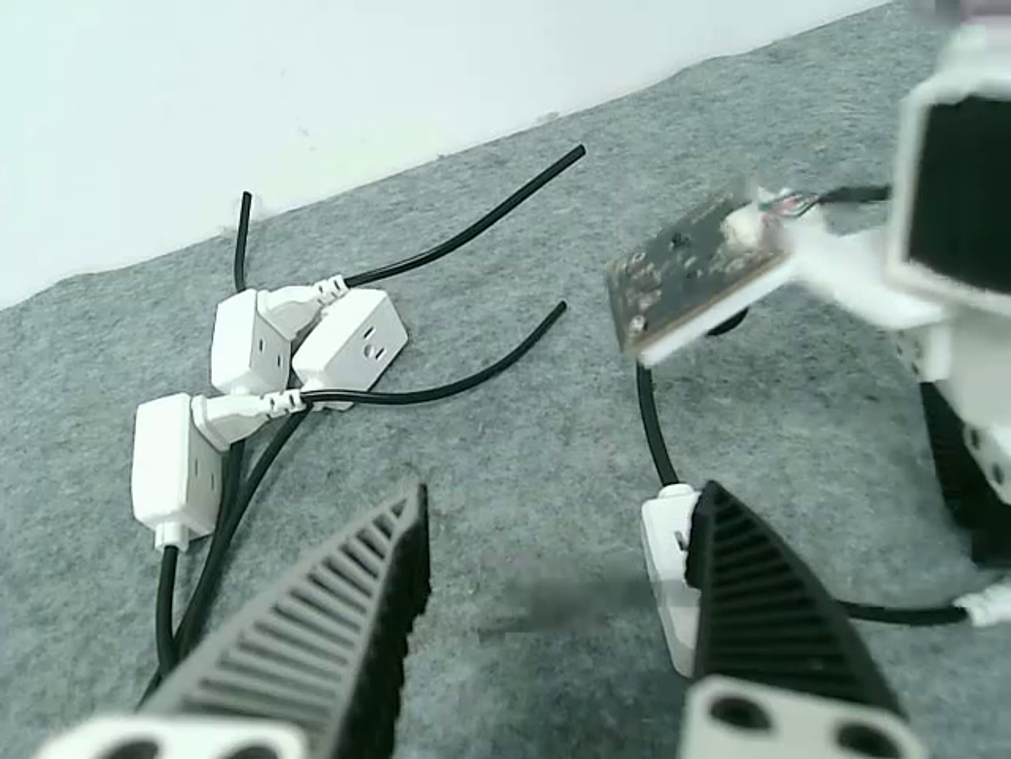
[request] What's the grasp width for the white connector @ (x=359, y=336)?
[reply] 33 millimeters
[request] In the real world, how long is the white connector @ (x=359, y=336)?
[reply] 50 millimeters
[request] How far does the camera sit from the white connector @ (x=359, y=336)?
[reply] 293 millimeters
